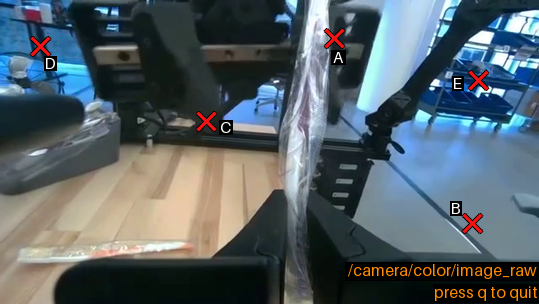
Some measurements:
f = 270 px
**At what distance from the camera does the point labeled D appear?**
About 3.51 meters from the camera.

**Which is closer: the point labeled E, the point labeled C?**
The closer one is the point labeled C.

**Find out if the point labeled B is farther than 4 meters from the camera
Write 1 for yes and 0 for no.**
0

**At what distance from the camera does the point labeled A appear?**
That's 0.17 meters.

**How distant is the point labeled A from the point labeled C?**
That's roughly 0.10 meters.

